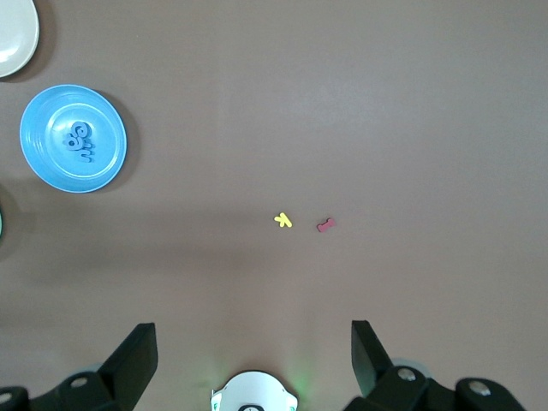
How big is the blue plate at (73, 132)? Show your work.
Physical size ≈ 19.8 cm
Edge pixels: (33, 99), (112, 178)
Apparent size = √((112 − 33)² + (178 − 99)²) = 112 px
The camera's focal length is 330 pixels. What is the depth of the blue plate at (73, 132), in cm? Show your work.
Depth = focal length × physical size ÷ apparent size = 330 × 19.8 ÷ 112 = 58.3 cm
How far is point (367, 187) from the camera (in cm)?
64.9
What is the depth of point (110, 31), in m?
0.602
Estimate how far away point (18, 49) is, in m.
0.601
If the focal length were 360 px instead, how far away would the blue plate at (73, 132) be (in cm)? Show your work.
Depth = focal length × physical size ÷ apparent size = 360 × 19.8 ÷ 112 = 63.6 cm
